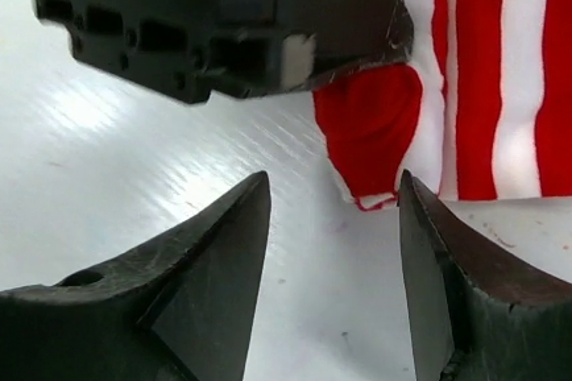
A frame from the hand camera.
### Sighting down the gripper, is the red-and-white striped fabric sock at <548, 83> within 5 centimeters of that line?
No.

### How far does the TCP still need to travel forward to reach the level of the red-and-white striped fabric sock at <548, 83>?
Roughly 4.1 centimeters.

